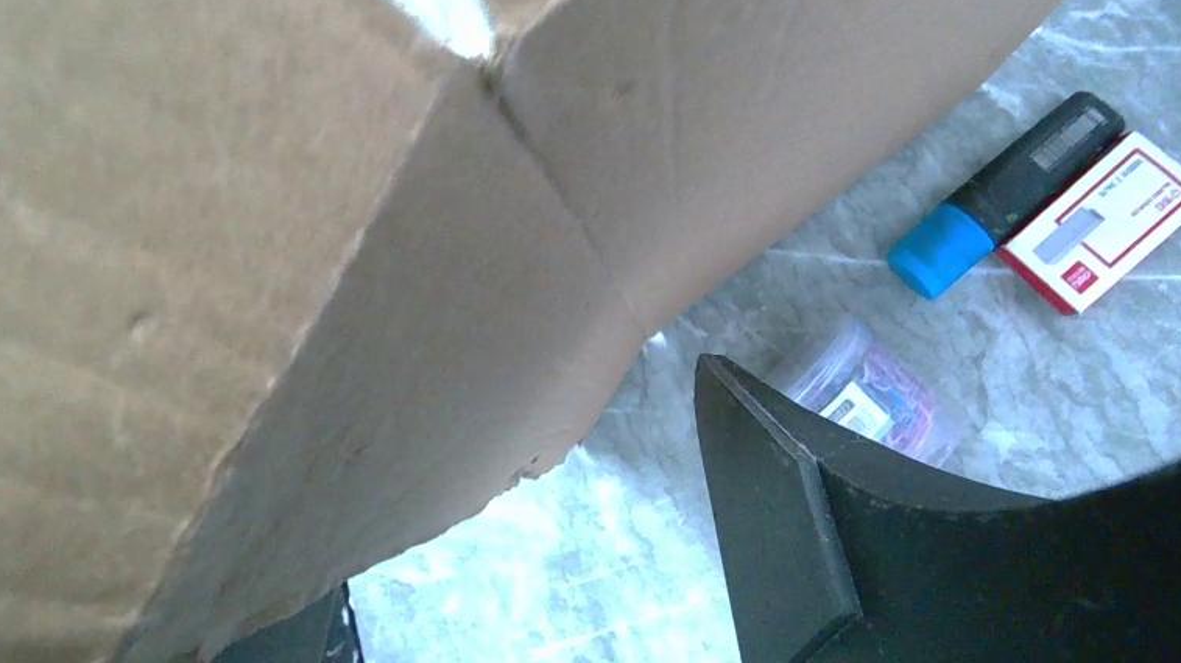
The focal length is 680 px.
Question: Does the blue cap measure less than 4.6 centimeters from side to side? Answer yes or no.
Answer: yes

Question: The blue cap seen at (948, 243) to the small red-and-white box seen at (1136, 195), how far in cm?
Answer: about 7.1 centimeters

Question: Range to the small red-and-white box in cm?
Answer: about 26.2 centimeters

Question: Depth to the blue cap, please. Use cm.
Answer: about 27.3 centimeters

